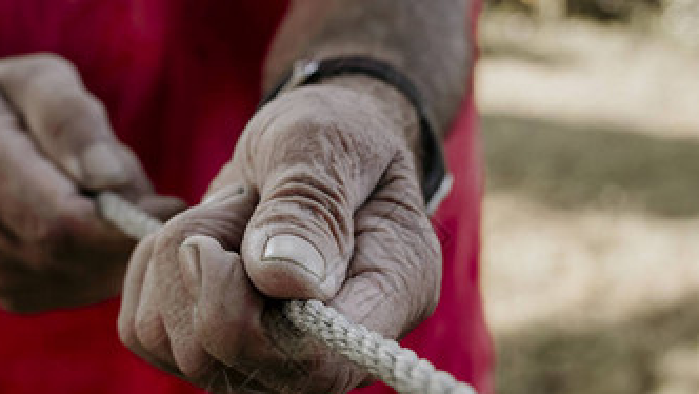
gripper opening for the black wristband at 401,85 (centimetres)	6.6
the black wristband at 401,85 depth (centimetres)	48.6
